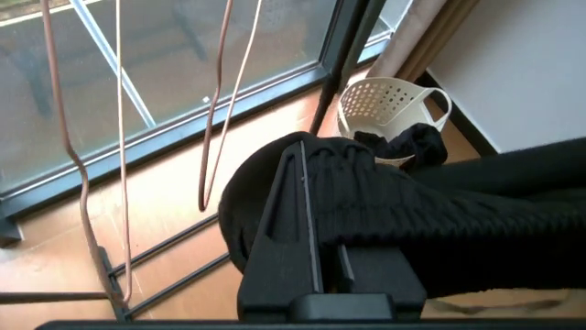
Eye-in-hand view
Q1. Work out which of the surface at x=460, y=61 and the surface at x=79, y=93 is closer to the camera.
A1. The surface at x=79, y=93.

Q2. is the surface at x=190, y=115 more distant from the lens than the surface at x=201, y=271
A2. Yes.

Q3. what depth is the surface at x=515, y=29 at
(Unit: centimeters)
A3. 113.8 cm.

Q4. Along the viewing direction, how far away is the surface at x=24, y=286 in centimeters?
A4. 100.8 cm.

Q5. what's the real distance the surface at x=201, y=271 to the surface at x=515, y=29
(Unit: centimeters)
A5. 149.8 cm.

